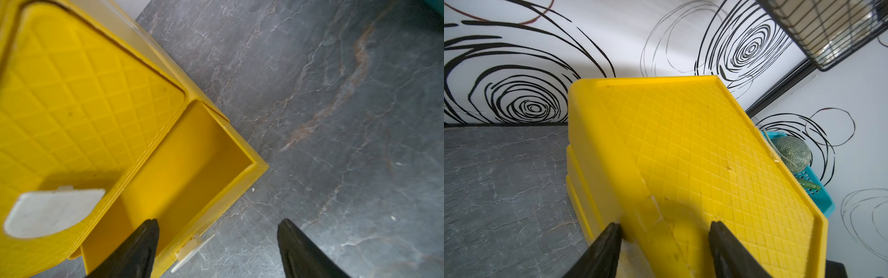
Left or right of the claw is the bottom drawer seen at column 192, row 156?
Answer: left
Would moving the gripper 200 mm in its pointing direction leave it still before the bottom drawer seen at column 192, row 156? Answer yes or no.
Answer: no
